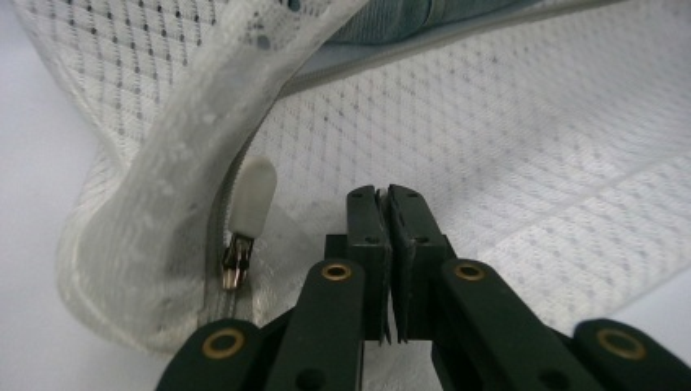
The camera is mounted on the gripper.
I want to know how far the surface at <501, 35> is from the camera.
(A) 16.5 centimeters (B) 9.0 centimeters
(A) 16.5 centimeters
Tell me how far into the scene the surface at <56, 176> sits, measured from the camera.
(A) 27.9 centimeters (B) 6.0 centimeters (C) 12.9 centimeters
(C) 12.9 centimeters
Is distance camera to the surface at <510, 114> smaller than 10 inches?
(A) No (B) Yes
(B) Yes
